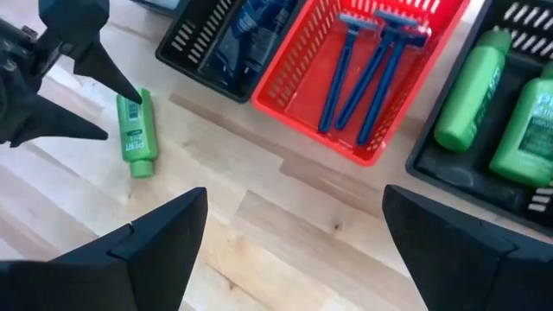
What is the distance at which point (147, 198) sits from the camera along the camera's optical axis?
31.6 centimetres

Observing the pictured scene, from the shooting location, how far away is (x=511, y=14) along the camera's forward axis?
21.6 centimetres

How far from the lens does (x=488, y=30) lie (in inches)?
9.03

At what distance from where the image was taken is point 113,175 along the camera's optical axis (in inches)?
13.03

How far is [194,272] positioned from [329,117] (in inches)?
8.22

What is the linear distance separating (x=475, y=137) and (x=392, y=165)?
7.2 cm

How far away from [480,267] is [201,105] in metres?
0.291

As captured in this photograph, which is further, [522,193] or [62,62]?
[62,62]

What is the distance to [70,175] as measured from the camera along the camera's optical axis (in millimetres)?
347

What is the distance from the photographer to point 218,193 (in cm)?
29.6

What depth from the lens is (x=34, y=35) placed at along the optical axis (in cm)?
23.9

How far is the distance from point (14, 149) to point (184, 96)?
26.2 cm

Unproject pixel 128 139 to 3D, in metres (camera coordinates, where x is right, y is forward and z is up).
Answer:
(-0.157, 0.300, 0.016)

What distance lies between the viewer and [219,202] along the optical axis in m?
0.294

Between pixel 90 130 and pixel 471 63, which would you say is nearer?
pixel 471 63

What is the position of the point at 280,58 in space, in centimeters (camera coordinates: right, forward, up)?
(0.4, 23.7, 8.1)

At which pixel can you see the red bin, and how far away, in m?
(379, 86), 0.253 m
